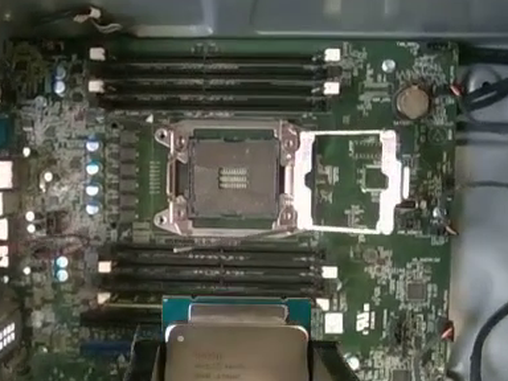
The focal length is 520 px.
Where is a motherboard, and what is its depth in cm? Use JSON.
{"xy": [211, 167], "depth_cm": 34.5}
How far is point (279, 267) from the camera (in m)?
0.346
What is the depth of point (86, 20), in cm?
31.5
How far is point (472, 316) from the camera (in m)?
0.361
